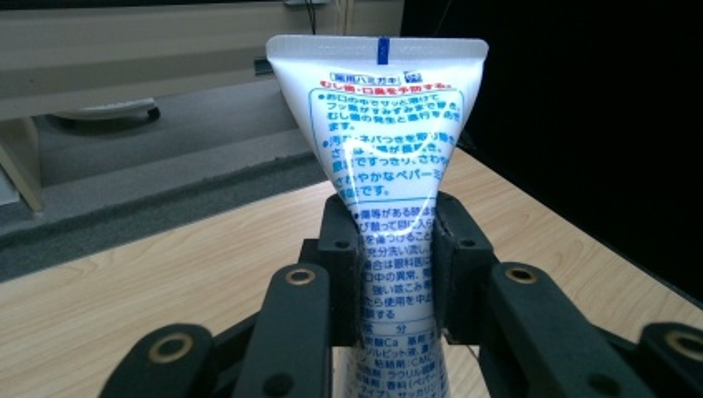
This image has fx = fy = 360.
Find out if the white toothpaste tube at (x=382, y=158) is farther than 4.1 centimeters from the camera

yes

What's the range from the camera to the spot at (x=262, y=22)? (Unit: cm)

approximately 125.4 centimeters

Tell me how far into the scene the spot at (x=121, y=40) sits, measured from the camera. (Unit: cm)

approximately 106.3 centimeters

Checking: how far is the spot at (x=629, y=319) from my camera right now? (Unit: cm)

approximately 35.3 centimeters

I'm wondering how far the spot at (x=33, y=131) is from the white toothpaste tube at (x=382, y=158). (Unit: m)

approximately 1.945 meters

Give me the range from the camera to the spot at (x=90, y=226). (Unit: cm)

approximately 119.2 centimeters

